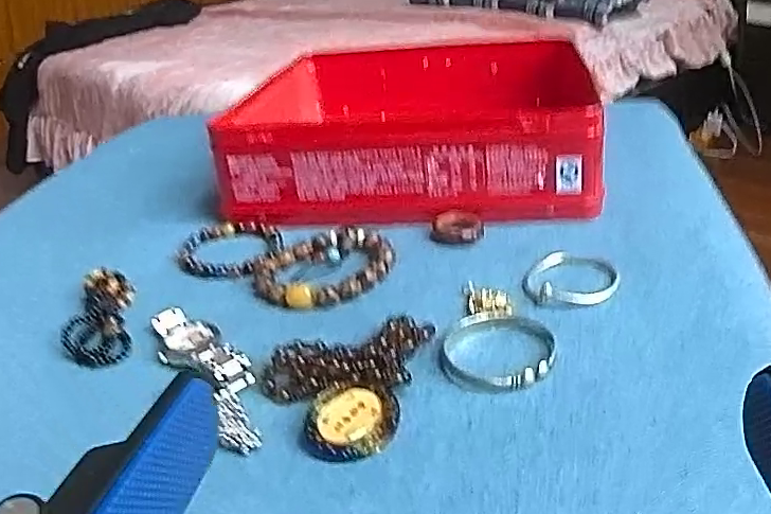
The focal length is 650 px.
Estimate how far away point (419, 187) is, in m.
0.38
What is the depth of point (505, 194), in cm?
38.0
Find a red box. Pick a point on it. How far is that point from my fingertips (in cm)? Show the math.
Where the fingertips would meet: at (487, 367), depth ≈ 12.9 cm
Red box: at (378, 137), depth ≈ 36.9 cm
Forward = object depth − fingertip depth = 36.9 − 12.9 = 24.0 cm
Right of the fingertips ≈ -6.0 cm
Down from the fingertips ≈ -6.6 cm
Distance = √(forward² + right² + down²) = √(24.0² + (-6.0)² + (-6.6)²) = 25.6 cm
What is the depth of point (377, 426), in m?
0.23
